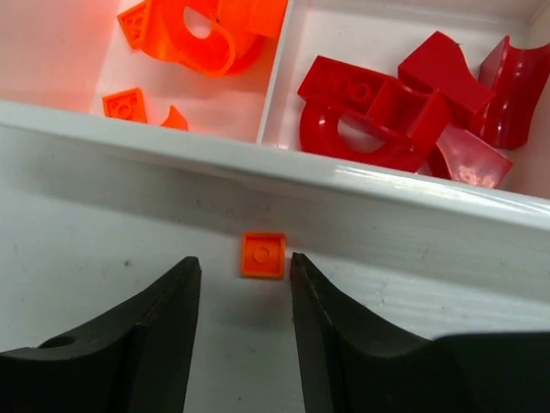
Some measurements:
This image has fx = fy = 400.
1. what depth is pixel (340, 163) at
3.6 in from the camera.
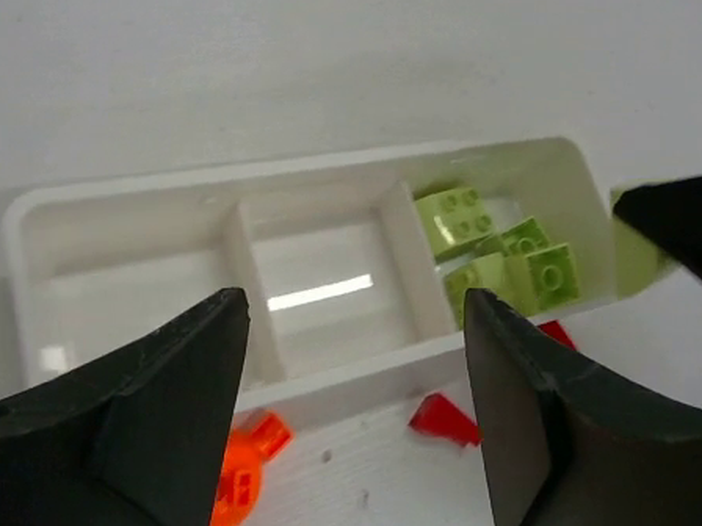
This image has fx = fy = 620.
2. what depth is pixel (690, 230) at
8.8 in from the camera.
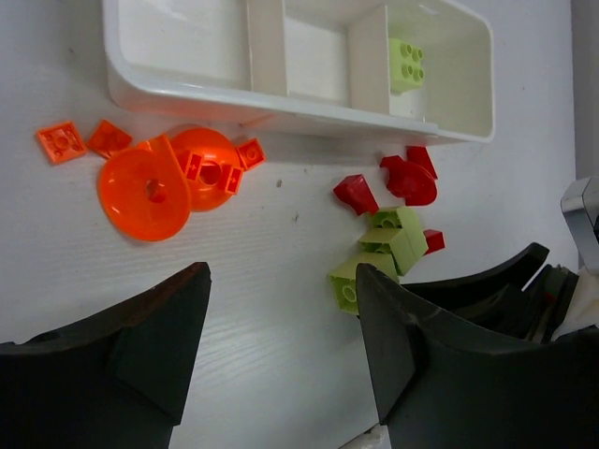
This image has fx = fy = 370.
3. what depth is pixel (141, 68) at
7.5 in from the camera.
